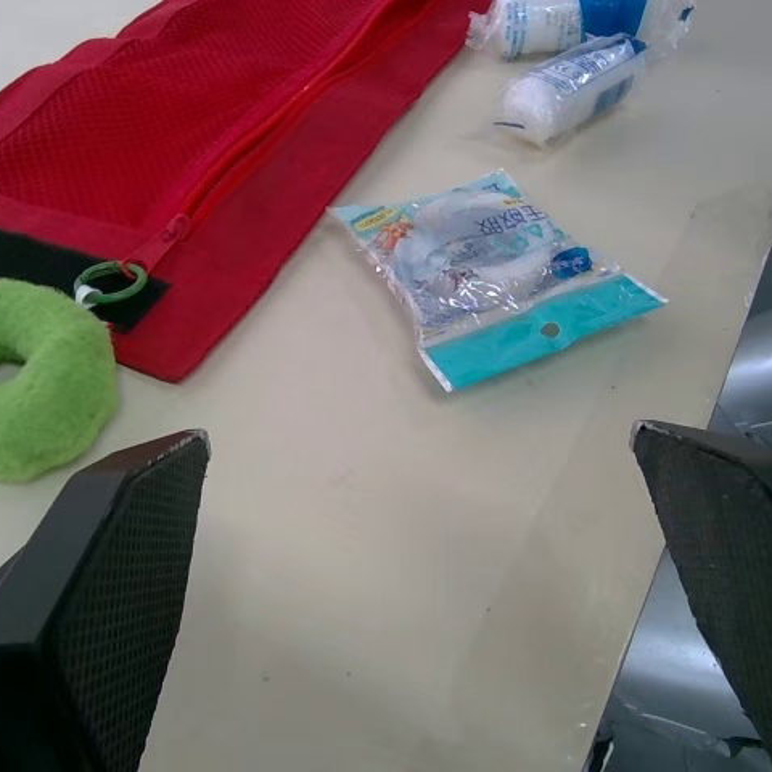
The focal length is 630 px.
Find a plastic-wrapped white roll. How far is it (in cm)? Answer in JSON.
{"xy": [589, 79], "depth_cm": 25.3}
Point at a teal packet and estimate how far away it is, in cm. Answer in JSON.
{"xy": [499, 290], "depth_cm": 19.1}
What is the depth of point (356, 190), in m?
0.222
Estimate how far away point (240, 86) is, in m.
0.255
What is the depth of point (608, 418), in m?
0.163
